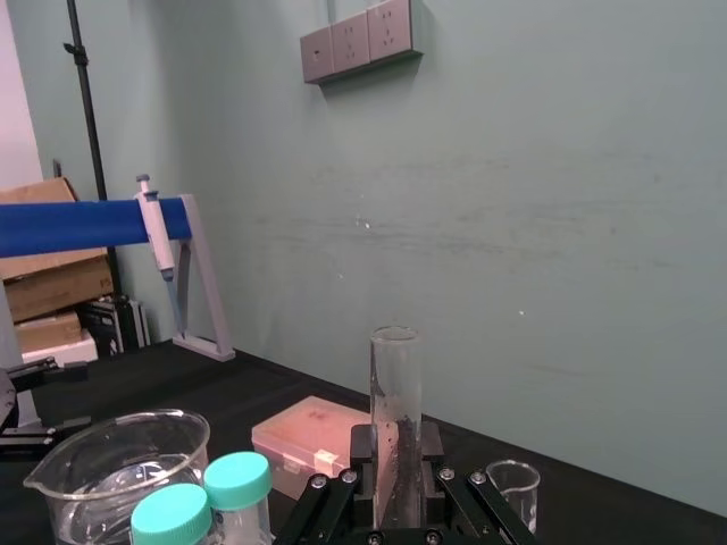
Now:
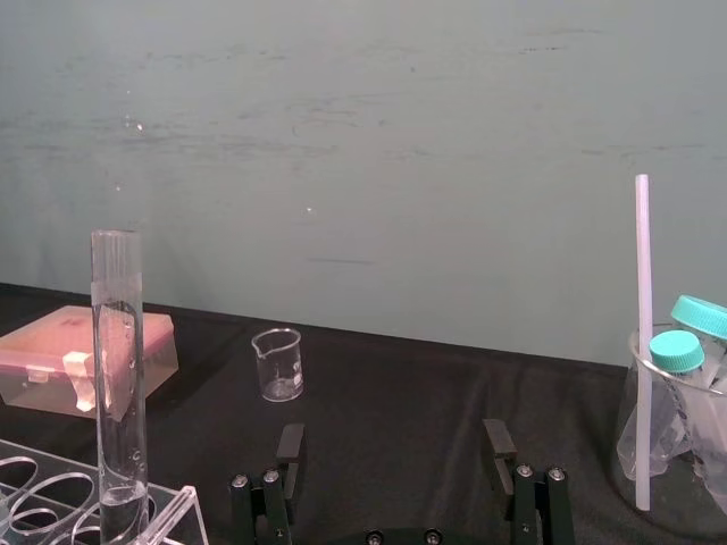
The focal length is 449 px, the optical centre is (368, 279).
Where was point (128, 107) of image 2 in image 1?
[360, 208]
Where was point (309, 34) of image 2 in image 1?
[538, 144]
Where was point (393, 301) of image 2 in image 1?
[614, 423]
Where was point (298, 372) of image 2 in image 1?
[533, 518]
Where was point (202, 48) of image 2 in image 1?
[431, 159]
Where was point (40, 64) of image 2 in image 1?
[298, 175]
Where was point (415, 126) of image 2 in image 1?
[655, 234]
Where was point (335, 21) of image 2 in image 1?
[567, 131]
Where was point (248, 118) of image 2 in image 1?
[467, 221]
